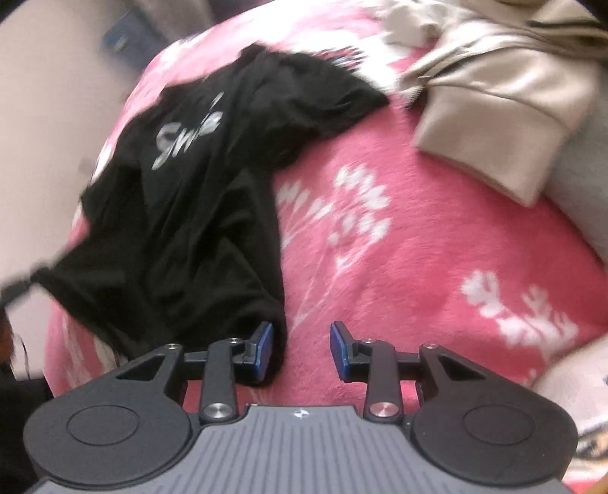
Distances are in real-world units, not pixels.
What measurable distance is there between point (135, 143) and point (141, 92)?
29.1 centimetres

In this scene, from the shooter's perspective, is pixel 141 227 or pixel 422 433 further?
pixel 141 227

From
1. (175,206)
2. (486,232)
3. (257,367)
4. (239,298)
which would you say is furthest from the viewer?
(175,206)

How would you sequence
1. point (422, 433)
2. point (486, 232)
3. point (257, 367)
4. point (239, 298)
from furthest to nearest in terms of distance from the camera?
point (239, 298) → point (486, 232) → point (257, 367) → point (422, 433)

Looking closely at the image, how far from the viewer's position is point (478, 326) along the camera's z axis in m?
0.148

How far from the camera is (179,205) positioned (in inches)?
11.23

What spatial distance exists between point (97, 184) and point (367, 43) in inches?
19.86

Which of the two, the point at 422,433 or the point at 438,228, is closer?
the point at 422,433

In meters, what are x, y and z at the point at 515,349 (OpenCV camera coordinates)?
(0.130, 0.054, 0.133)

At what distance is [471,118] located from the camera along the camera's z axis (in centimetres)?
15.8

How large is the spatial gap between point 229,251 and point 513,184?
22.0 centimetres

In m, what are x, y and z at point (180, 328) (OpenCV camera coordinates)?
(-0.110, 0.059, 0.230)

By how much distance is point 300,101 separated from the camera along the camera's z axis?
0.245 m

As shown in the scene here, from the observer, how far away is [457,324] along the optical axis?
0.154 m

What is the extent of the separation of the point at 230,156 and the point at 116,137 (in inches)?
17.45

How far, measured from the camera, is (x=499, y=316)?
0.144m

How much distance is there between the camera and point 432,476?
0.036 m

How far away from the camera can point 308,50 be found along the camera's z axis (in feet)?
1.073

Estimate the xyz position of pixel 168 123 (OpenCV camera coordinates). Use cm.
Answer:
(-21.9, -22.2, 37.9)

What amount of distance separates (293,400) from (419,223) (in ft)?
0.491

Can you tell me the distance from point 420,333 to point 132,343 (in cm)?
27.5

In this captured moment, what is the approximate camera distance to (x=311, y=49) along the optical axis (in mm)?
326

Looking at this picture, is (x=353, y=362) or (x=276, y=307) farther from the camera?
(x=276, y=307)
